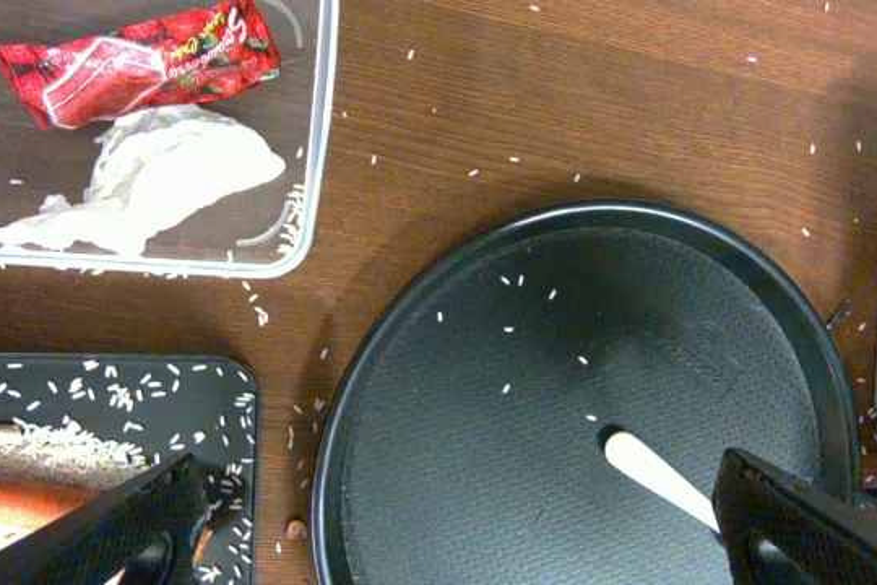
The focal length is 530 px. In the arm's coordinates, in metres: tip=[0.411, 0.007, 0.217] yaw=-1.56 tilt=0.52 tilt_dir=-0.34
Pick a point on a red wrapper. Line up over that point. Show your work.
Red wrapper: at (197, 56)
Going straight down, the gripper lands at: (391, 360)
Gap right in the picture ~ -0.107 m
Gap up in the picture ~ 0.167 m
Picture right, in the arm's axes = (cos(yaw), sin(yaw)) = (cos(-1.56), sin(-1.56)) = (0.011, -1.000)
Picture up, in the arm's axes = (-sin(yaw), cos(yaw)) = (1.000, 0.011)
Move = gap right * picture right + gap up * picture up = -0.107 * (0.011, -1.000) + 0.167 * (1.000, 0.011) = (0.166, 0.109) m
Target = tip + move = (0.411, 0.007) + (0.166, 0.109) = (0.577, 0.116) m
Length of the move = sqrt(0.166**2 + 0.109**2) = 0.199 m
Lined up already (within 0.02 m)? 0.199 >= 0.02, so no
